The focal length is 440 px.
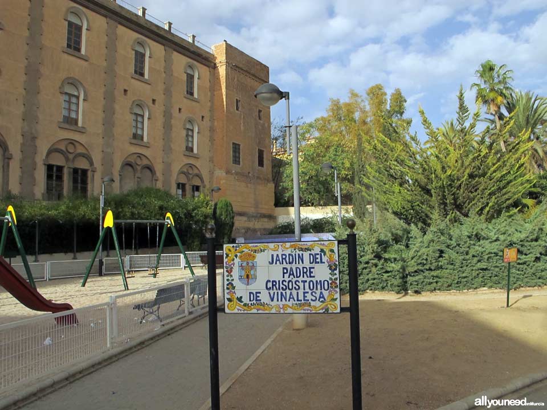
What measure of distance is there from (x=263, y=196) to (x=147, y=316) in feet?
108

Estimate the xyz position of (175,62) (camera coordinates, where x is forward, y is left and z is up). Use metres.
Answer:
(33.50, 7.50, 10.90)

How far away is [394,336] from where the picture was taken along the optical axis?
328 inches

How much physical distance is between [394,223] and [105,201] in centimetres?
1666

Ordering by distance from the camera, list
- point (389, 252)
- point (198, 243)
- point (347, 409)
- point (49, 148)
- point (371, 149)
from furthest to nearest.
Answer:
point (198, 243), point (49, 148), point (371, 149), point (389, 252), point (347, 409)

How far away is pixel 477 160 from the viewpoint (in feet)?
56.6

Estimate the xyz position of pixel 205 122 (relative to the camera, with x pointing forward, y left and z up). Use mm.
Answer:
(36188, 5568, 6790)

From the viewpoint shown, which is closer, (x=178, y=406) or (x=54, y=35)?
(x=178, y=406)

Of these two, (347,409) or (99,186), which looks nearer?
(347,409)

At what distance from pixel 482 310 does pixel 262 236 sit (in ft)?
95.4

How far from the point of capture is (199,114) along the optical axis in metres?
35.5

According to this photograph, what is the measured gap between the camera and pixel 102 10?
92.0 feet

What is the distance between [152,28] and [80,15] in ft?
18.7

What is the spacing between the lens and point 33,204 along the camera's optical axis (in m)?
22.6

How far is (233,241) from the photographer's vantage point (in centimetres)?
3531

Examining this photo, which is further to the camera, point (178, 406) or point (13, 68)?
point (13, 68)

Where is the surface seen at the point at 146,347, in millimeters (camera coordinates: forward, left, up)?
(8133, 2350, -2645)

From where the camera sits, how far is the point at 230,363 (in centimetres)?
692

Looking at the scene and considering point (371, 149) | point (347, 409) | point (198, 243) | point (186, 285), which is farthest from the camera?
point (198, 243)

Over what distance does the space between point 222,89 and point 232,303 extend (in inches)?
1380

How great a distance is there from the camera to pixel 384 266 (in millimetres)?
14453

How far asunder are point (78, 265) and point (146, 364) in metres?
16.7

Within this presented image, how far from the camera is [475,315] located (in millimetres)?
9961
